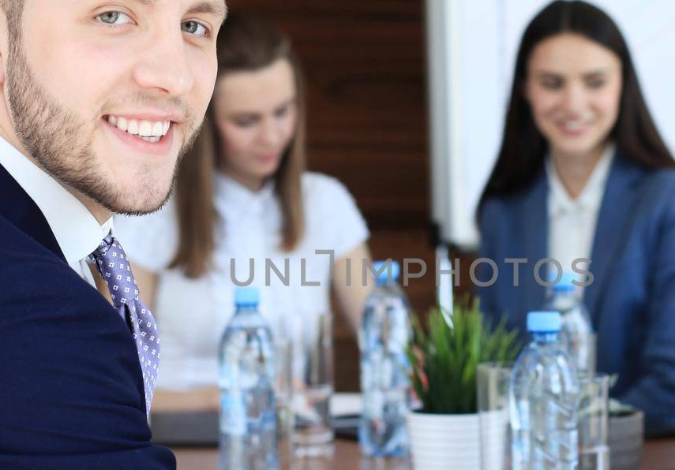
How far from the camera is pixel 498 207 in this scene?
3.40 m

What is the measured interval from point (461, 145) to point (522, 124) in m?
0.50

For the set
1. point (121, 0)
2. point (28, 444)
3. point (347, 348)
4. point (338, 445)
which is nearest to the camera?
point (28, 444)

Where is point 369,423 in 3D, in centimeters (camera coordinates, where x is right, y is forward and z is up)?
(5, 222, -30)

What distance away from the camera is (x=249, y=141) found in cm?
321

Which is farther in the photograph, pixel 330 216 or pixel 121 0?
pixel 330 216

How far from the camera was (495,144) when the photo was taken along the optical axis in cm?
388

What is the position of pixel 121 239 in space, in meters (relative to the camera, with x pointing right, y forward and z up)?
(-0.49, 3.19, -0.01)

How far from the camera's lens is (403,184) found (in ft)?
13.2

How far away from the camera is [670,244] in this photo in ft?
9.81

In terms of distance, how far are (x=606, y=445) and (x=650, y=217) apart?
5.23 feet

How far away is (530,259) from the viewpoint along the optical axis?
10.9 feet

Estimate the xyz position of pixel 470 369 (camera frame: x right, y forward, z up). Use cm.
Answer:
(18, 185, -18)

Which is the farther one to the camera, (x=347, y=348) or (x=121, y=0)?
(x=347, y=348)

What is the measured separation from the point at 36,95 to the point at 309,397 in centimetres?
129

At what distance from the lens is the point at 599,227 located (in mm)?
3120

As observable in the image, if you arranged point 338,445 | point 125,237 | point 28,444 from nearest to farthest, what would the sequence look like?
point 28,444 < point 338,445 < point 125,237

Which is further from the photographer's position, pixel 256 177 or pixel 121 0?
pixel 256 177

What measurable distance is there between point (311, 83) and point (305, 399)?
180 cm

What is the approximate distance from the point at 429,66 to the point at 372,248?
0.53 m

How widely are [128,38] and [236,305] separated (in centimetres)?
93

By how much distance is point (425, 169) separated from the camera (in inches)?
159

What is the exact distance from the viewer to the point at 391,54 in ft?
13.2
